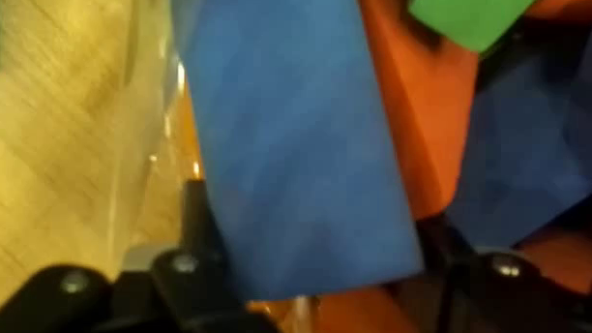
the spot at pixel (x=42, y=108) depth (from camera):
21.8 centimeters
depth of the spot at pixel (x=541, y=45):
19.8 centimeters
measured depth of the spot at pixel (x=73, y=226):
22.3 centimeters
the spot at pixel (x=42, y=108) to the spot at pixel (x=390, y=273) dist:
13.2 centimeters
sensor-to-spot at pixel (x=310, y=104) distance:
13.8 centimeters
